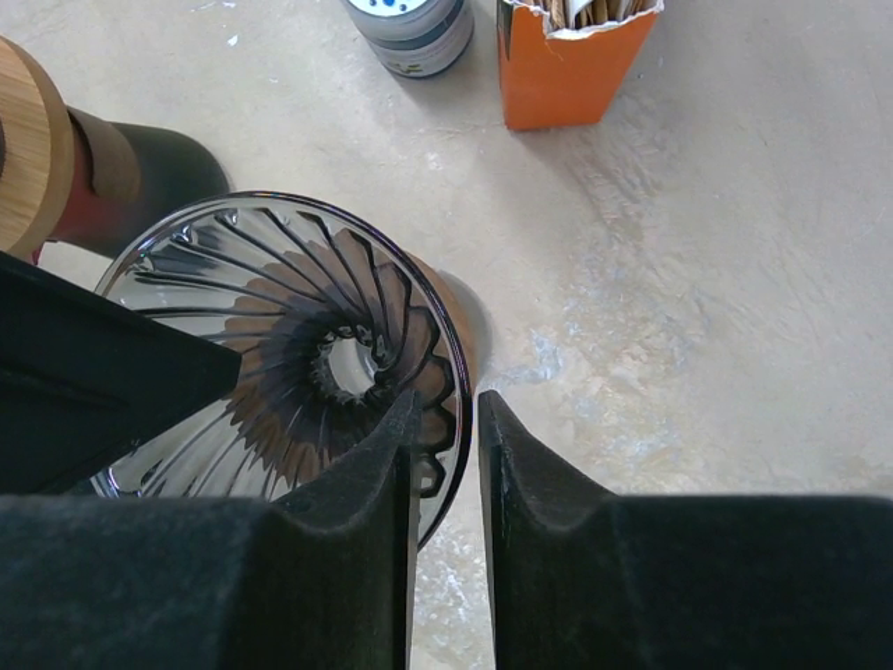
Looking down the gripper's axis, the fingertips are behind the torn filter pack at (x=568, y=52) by 14.2 centimeters.
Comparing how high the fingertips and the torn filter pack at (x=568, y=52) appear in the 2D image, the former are lower.
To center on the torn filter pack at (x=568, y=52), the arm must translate right.
